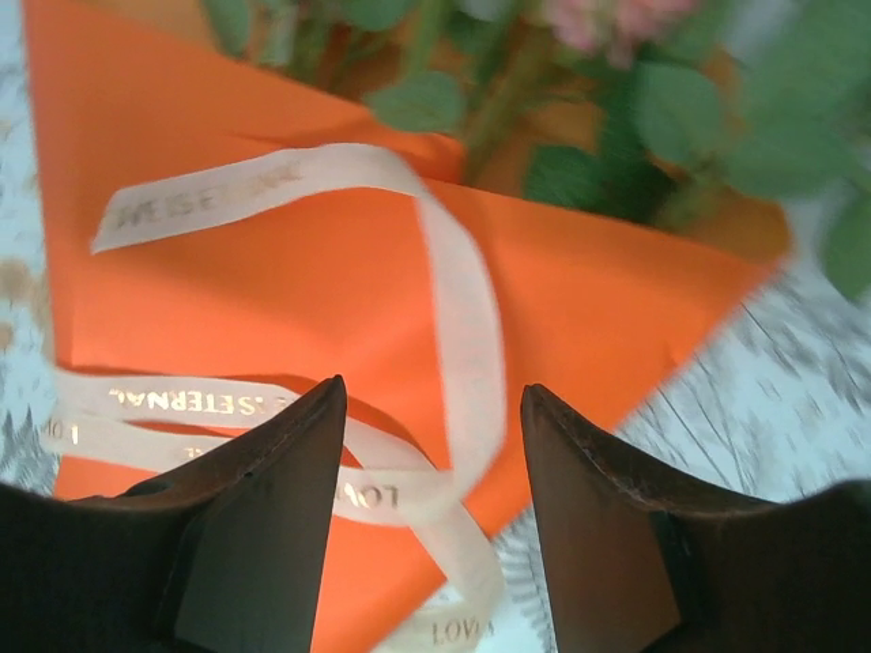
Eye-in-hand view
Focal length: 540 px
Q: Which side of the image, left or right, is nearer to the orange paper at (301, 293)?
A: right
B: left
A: B
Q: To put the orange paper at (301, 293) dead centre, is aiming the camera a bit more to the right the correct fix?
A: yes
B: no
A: B
